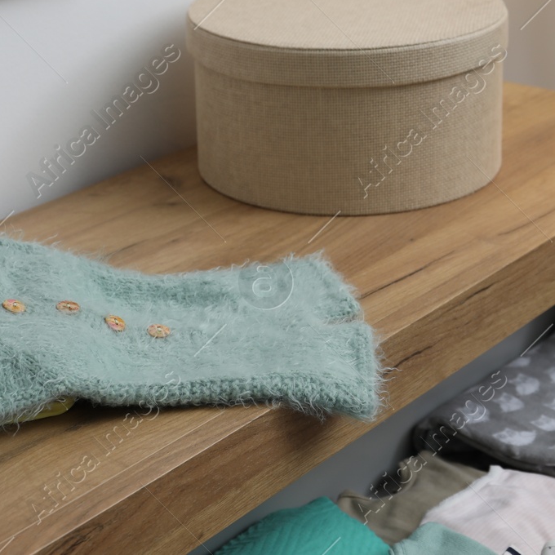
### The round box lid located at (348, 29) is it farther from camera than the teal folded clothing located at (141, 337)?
yes

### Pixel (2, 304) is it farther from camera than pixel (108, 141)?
no

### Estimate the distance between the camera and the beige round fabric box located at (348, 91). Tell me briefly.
That's 1.41 meters.

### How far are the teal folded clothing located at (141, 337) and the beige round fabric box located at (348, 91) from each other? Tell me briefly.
About 0.28 meters, straight-line.

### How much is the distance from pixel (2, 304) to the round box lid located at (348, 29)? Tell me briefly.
Roughly 0.37 meters in a straight line.

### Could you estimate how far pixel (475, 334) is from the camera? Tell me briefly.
Maybe 1.36 meters.

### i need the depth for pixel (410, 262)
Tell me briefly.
It's about 1.38 meters away.

